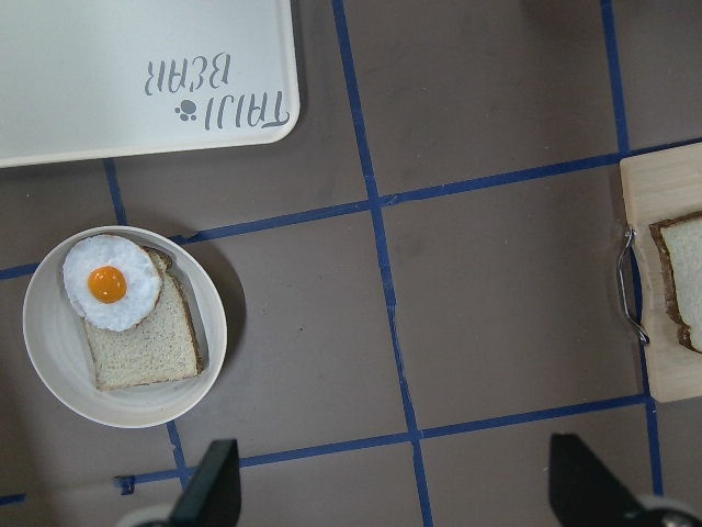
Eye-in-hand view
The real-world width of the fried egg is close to 93 mm.
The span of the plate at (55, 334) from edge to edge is 196 mm.
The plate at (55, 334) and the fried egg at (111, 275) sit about 98 mm from each other.
